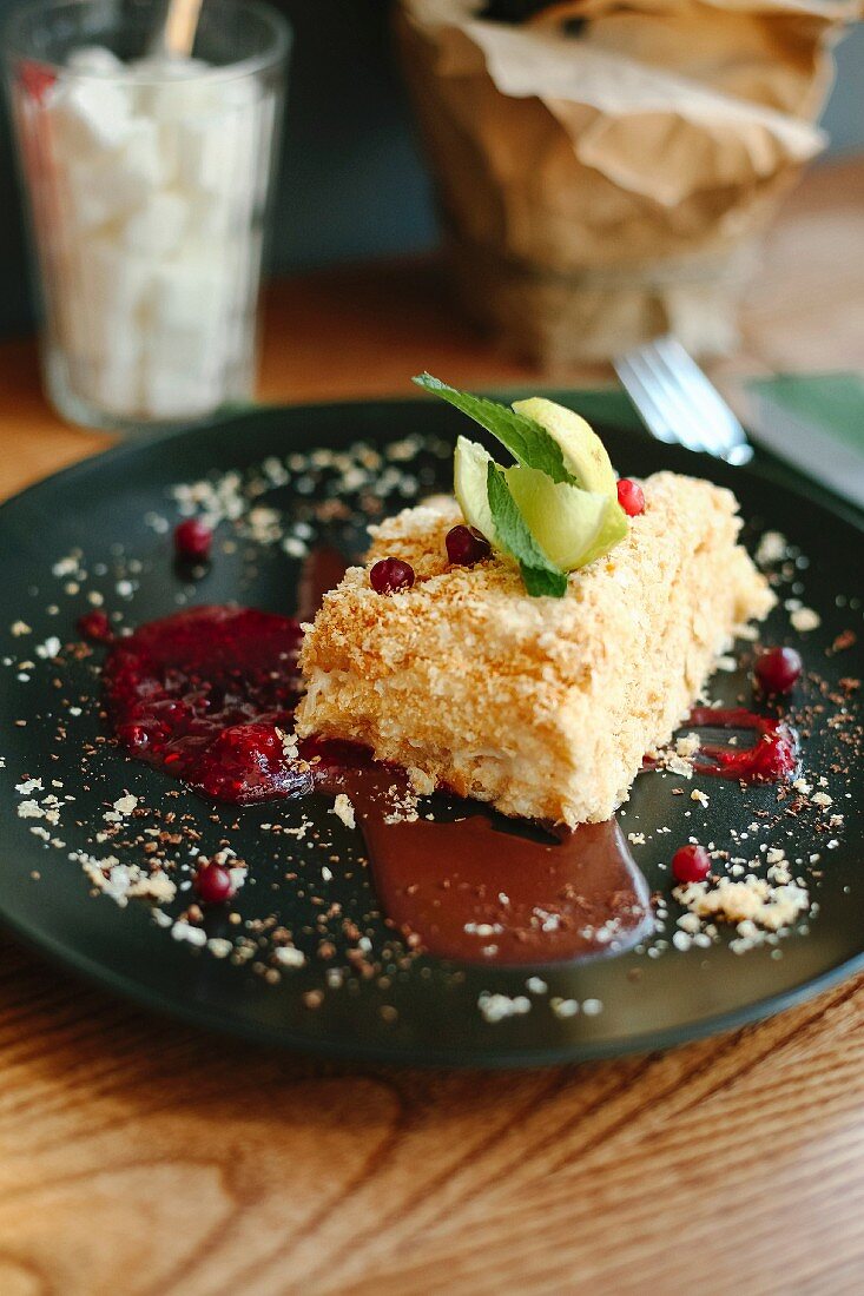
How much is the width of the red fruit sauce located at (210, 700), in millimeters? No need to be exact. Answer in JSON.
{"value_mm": 59}
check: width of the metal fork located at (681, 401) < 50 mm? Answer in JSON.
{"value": true}
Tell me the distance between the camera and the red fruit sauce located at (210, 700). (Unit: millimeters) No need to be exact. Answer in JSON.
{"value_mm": 541}
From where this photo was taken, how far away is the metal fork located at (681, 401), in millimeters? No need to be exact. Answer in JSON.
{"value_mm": 687}
